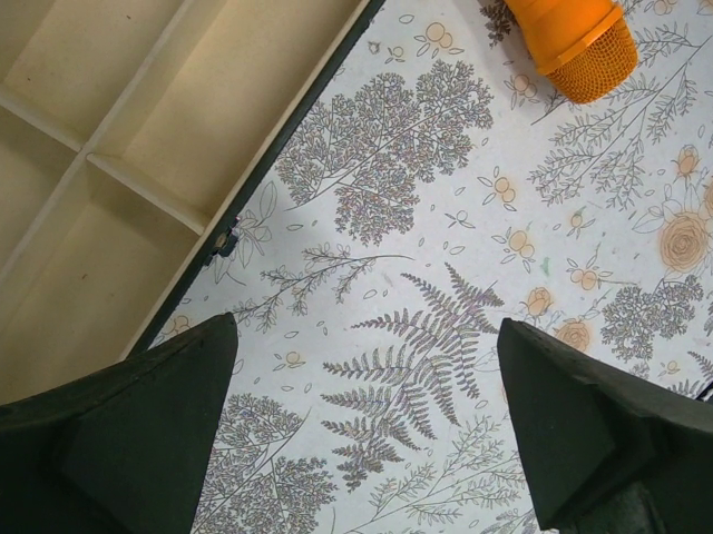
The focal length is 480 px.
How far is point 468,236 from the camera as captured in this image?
0.29 metres

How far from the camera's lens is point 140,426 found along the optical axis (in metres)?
0.09

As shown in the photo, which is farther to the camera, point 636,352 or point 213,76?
point 636,352

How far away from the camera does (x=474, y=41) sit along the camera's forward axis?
0.27 m

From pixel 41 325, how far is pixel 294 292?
5.14 inches

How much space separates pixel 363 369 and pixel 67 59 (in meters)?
0.23

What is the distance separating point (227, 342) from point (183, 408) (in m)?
0.03

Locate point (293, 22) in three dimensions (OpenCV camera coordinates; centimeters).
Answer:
(-3.2, -12.6, 24.9)

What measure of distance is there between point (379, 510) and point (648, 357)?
21.8 cm

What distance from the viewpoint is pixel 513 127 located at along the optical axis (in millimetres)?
285

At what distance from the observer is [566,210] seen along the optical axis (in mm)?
301

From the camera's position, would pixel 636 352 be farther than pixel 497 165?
Yes

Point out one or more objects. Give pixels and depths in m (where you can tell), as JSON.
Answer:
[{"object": "cream-lined wooden box", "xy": [66, 167]}, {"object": "orange carrot-shaped stick", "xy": [578, 39], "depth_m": 0.237}, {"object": "floral-print table cover", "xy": [433, 200], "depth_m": 0.284}]

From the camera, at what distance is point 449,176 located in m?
0.28

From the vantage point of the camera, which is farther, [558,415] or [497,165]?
[497,165]

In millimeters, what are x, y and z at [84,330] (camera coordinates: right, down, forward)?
(-143, 34, 254)

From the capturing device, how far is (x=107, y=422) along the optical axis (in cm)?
8.0

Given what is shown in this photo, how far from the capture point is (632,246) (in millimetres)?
315
